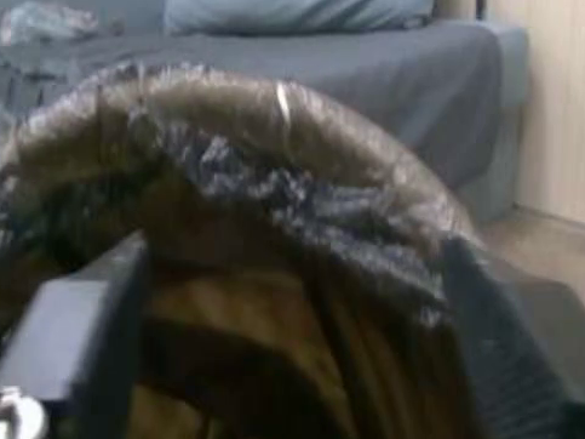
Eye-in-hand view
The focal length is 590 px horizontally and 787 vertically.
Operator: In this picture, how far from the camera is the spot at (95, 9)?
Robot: about 192.2 centimetres
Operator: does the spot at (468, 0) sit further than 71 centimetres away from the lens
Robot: yep
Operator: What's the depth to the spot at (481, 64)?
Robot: about 104.4 centimetres
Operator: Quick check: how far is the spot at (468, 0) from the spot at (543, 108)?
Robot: about 22.7 centimetres
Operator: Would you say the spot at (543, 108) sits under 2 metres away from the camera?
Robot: yep
